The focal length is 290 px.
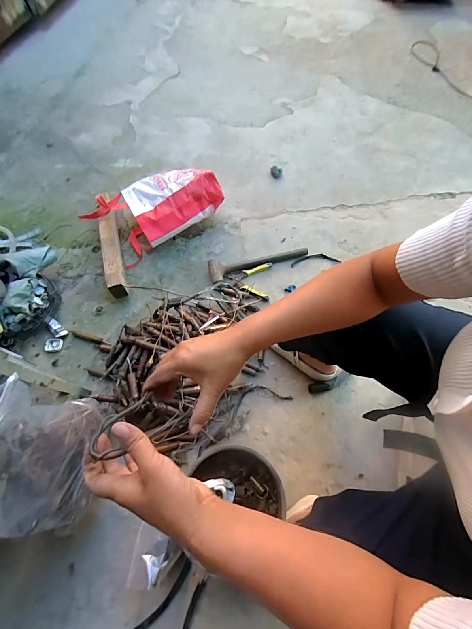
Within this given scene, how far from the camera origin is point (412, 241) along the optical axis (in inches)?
12.03

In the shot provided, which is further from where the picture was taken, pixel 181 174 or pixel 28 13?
pixel 28 13

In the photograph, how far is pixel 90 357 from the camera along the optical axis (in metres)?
0.92

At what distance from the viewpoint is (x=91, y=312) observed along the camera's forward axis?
0.98 meters

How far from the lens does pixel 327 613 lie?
9.78 inches

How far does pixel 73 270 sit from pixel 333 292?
3.215 feet

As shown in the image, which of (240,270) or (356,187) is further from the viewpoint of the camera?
(356,187)

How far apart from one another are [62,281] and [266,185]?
870 mm

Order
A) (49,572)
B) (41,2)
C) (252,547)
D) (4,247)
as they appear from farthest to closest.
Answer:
(41,2)
(4,247)
(49,572)
(252,547)

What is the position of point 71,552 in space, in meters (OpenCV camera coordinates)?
(-0.387, 0.564, 0.754)

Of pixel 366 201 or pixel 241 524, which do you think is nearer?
pixel 241 524

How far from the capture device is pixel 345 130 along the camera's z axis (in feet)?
4.42

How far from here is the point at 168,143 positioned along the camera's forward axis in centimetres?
134.7

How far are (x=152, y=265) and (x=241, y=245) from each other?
327mm

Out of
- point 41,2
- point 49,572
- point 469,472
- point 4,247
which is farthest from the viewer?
point 41,2

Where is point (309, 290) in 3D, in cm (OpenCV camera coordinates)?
(10.0, -3.3, 38.7)

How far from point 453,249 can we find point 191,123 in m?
1.50

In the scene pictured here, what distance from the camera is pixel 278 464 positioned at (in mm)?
798

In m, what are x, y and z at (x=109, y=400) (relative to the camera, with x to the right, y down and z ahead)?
(-0.338, 0.231, 0.835)

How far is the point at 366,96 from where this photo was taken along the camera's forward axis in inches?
57.47

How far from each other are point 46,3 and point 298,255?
69.41 inches

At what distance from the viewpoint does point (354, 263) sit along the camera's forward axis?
0.38m

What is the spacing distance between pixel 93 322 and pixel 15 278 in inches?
10.36
